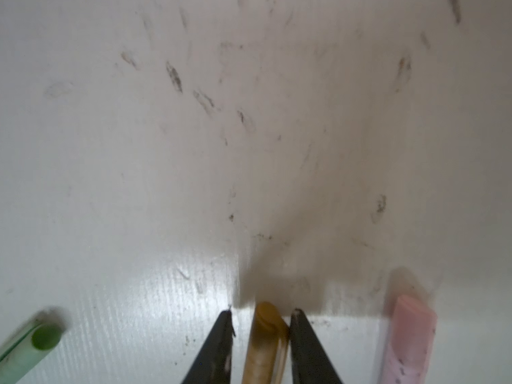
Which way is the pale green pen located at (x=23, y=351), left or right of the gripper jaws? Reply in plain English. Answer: To bring the tool in line with the pale green pen located at (x=23, y=351), nudge it left.
